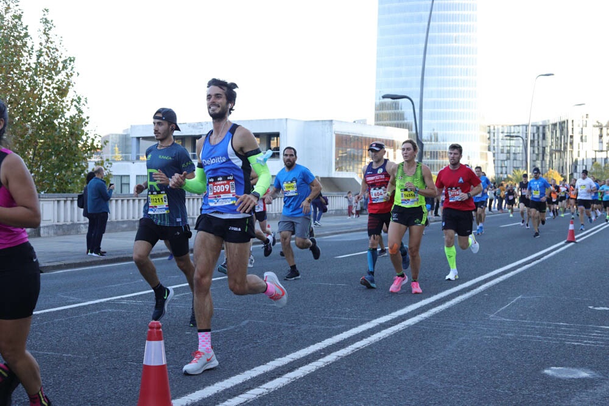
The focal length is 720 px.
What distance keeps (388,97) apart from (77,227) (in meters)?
13.7

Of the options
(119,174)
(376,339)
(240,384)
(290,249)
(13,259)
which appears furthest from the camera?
(119,174)

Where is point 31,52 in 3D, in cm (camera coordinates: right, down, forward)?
(-906, -500, 2408)

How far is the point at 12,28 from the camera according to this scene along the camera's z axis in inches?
940

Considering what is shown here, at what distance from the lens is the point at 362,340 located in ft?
20.0

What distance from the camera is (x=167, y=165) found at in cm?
706

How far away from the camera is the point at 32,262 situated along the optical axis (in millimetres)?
3510

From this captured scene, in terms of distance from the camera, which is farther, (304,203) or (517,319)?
(304,203)

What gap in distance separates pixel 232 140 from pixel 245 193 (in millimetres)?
413

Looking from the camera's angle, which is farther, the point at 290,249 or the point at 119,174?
the point at 119,174

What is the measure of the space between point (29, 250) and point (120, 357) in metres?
2.19

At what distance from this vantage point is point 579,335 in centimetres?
650

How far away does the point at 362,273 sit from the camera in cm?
1138

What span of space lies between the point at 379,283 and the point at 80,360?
5.40 metres

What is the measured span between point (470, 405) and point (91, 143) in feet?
71.5

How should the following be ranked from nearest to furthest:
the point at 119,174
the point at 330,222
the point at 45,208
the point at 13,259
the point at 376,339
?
1. the point at 13,259
2. the point at 376,339
3. the point at 45,208
4. the point at 330,222
5. the point at 119,174

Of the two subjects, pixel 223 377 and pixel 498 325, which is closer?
pixel 223 377

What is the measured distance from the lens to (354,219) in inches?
1352

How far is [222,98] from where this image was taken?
17.6ft

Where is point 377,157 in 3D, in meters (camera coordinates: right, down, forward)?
(0.99, -0.61, 9.80)

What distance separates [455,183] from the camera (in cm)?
1090

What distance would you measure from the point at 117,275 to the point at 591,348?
7548 millimetres

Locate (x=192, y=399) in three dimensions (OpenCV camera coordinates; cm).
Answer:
(-66, 116, 428)
